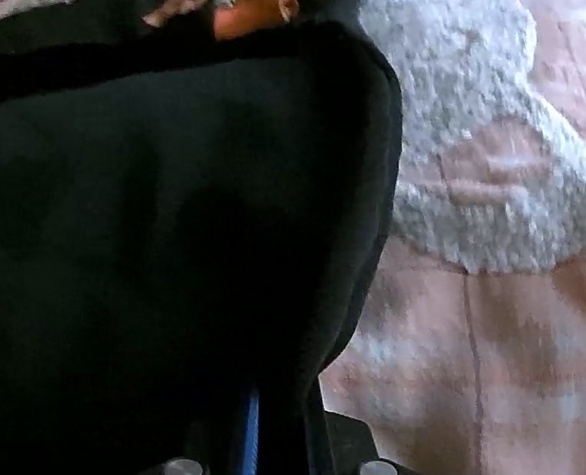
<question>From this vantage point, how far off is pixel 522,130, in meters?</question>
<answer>0.172 meters</answer>
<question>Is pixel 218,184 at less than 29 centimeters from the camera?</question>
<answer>yes</answer>
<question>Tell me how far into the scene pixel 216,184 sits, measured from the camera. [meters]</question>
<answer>0.171 meters</answer>
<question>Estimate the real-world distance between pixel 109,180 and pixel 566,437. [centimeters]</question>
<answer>19.1 centimeters</answer>
